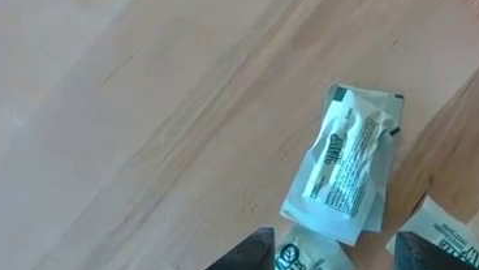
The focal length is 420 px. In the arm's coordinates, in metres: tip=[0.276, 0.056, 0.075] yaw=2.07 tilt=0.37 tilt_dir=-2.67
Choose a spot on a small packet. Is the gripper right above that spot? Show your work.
Small packet: pixel (313, 262)
Spot straight below the gripper: (324, 228)
Error right in the image ≈ -0.005 m
Error up in the image ≈ -0.015 m
Image right, in the arm's axes = (cos(yaw), sin(yaw)) = (cos(2.07), sin(2.07)) = (-0.479, 0.878)
Image up, in the arm's axes = (-sin(yaw), cos(yaw)) = (-0.878, -0.479)
Move = error right × image right + error up × image up = -0.005 × (-0.479, 0.878) + (-0.015) × (-0.878, -0.479) = (0.016, 0.003) m
Goal = tip + move = (0.276, 0.056) + (0.016, 0.003) = (0.292, 0.059) m
Distance to move = √(0.016² + 0.003²) = 0.016 m
Lined up (within 0.02 m)? 0.016 < 0.02, so yes
